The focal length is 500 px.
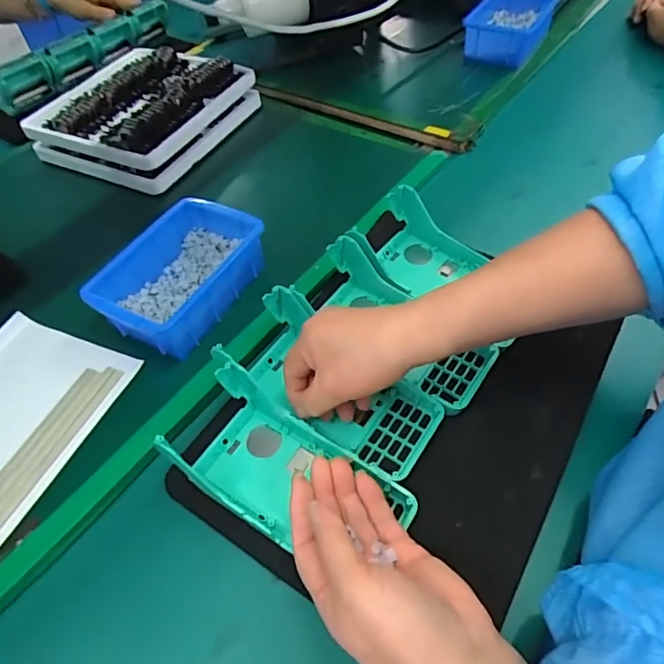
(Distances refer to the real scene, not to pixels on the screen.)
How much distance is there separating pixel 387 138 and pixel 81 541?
538 millimetres

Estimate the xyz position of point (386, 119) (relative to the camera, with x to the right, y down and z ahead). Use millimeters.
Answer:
(71, -277, 650)

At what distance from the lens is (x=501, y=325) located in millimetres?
318

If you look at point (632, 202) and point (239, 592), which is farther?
point (239, 592)

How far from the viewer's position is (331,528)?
280mm

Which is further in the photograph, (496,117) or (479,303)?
(496,117)

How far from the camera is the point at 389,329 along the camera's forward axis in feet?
1.062

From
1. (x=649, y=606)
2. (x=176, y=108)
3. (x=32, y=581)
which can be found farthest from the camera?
(x=176, y=108)

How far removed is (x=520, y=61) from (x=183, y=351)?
62.6 cm

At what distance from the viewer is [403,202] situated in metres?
0.481

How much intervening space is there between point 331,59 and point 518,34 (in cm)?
26.5

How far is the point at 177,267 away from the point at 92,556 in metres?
0.261

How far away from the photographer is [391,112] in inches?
25.99

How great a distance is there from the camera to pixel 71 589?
1.168 ft

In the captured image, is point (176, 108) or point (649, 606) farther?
point (176, 108)

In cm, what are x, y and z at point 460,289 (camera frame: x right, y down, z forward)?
(8.4, -2.7, 32.4)

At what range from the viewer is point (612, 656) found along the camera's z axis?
7.70 inches

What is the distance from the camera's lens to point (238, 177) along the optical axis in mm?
642

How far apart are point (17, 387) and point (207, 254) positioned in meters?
0.205

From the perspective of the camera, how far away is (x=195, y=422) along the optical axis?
1.307 ft

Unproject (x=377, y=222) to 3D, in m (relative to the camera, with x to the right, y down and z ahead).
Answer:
(0.046, -0.111, 0.508)

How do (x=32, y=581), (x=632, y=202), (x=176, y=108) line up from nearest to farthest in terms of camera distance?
(x=632, y=202)
(x=32, y=581)
(x=176, y=108)

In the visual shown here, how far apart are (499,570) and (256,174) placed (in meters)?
0.524
